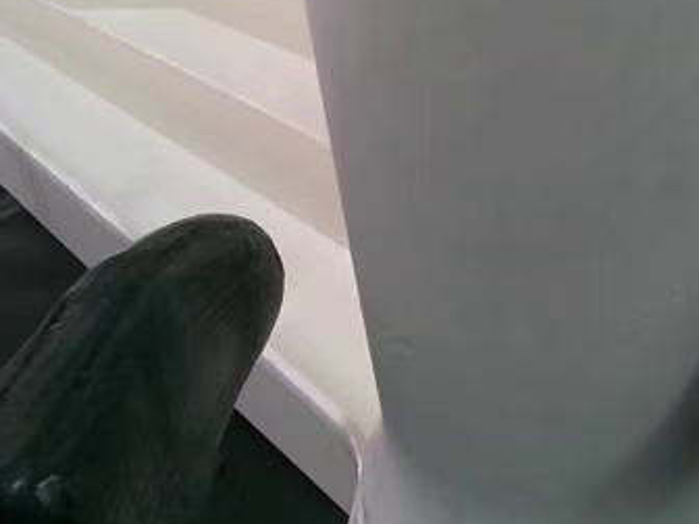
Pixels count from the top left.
- For this image, determine the depth of the surface at (236, 304).
(A) 0.088 m (B) 0.300 m (C) 0.162 m (D) 0.047 m
- A
- How far from the camera would you say the surface at (679, 414) is?
(A) 0.166 m (B) 0.234 m (C) 0.083 m (D) 0.117 m
- C
- please estimate depth for the surface at (531, 242)
(A) 0.026 m (B) 0.069 m (C) 0.111 m (D) 0.043 m
- B
- What is the Euclidean distance between the surface at (229, 260) and the surface at (161, 312)? [metres]
- 0.015 m.
- which of the surface at (550, 88) and the surface at (229, 260) does the camera see from farther away
(A) the surface at (229, 260) (B) the surface at (550, 88)
- A
- In the actual world, the surface at (236, 304) is how far from the surface at (550, 88)?
(A) 0.040 m (B) 0.023 m
- A
- Using depth, how far is the surface at (637, 21) from the surface at (531, 242)? [metres]
- 0.020 m.
- The surface at (161, 312) closer than 0.14 m to the lens?
(A) Yes (B) No
- A
